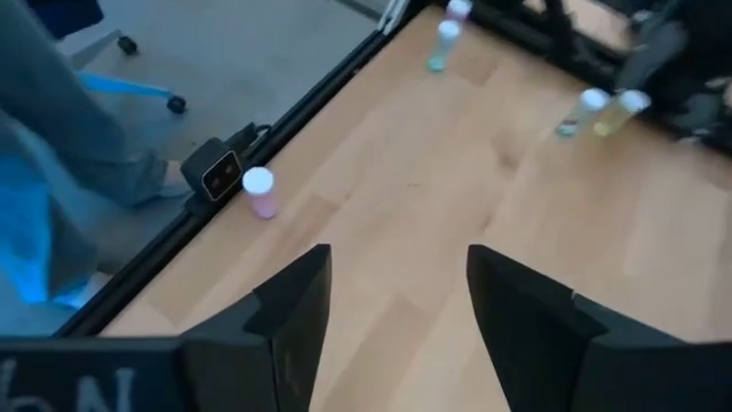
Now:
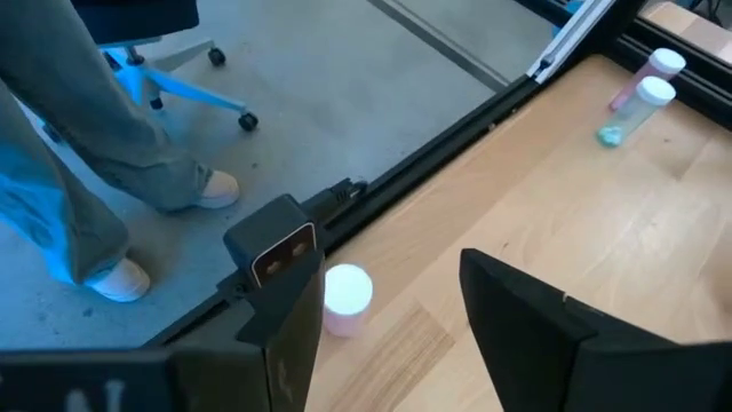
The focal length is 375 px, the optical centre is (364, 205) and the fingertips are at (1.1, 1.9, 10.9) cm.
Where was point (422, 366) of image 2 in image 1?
[321, 222]
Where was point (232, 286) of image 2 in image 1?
[193, 205]
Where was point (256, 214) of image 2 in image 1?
[197, 152]
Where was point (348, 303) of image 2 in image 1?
[260, 188]
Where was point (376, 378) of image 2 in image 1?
[293, 237]
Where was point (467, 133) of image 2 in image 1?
[336, 79]
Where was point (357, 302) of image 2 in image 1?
[265, 186]
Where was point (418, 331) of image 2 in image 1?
[314, 207]
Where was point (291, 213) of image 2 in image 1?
[219, 147]
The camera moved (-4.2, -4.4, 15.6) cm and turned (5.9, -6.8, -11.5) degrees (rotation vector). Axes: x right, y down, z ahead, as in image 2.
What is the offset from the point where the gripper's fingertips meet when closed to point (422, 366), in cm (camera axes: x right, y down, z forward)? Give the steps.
Match in image 1: (321, 222)
Lens distortion: small
Corrected for the turn = (321, 222) rotated by (-5.9, 6.8, 11.5) degrees = (359, 256)
Shift in y = 256 - 366 = -110 px
Pixels from centre = 256 - 205 = 51 px
Depth = (focal length * move down - pixels from centre * move ahead) / shift = (375 * (-4.4) - 51 * 15.6) / (-110) = (-1650 - 795.6) / (-110) = -2445.6 / (-110) = 22.2 cm
Right of the camera = (x - centre x) * depth / focal length = (422 - 364) * 22.2 / 375 = 3.4 cm
Down from the camera = (y - centre y) * depth / focal length = (366 - 205) * 22.2 / 375 = 9.5 cm
From the fingertips = (right, down, depth) - fingertips = (3.4, 9.5, 22.2) - (1.1, 1.9, 10.9) = (2.3, 7.6, 11.3) cm
Between the fingers? no
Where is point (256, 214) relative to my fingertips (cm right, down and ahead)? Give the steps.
Match in image 1: (197, 152)
Lens distortion: small
Corrected for the turn = (197, 152) rotated by (-5.9, 6.8, 11.5) degrees = (259, 166)
Shift in y = 166 - 214 = -48 px
Pixels from centre = 166 - 205 = -39 px
Depth = (focal length * move down - pixels from centre * move ahead) / shift = (375 * (-4.4) - (-39) * 15.6) / (-48) = (-1650 - (-608.4)) / (-48) = -1041.6 / (-48) = 21.7 cm
Right of the camera = (x - centre x) * depth / focal length = (256 - 364) * 21.7 / 375 = -6.2 cm
Down from the camera = (y - centre y) * depth / focal length = (214 - 205) * 21.7 / 375 = 0.5 cm
From the fingertips = (right, down, depth) - fingertips = (-6.2, 0.5, 21.7) - (1.1, 1.9, 10.9) = (-7.3, -1.4, 10.8) cm
Between the fingers? no
